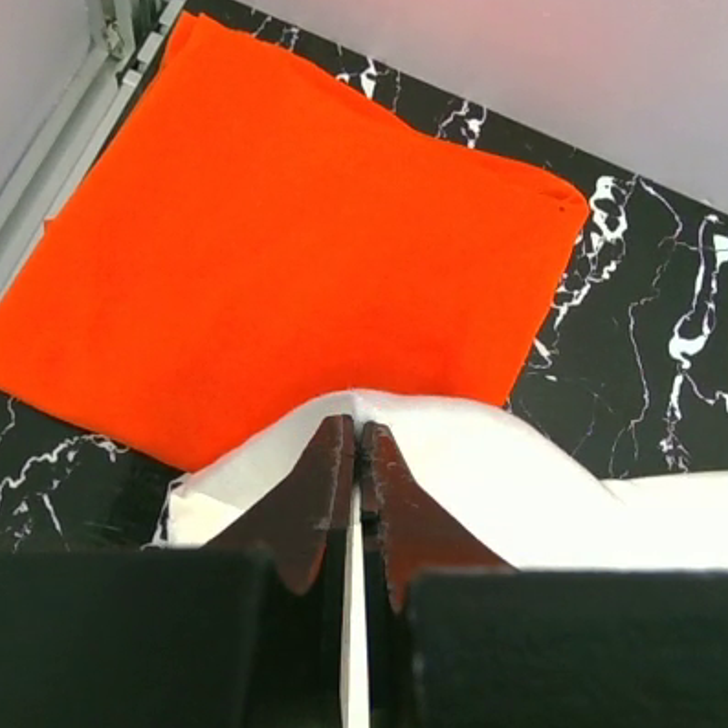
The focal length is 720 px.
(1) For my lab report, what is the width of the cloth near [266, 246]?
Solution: 8.8in
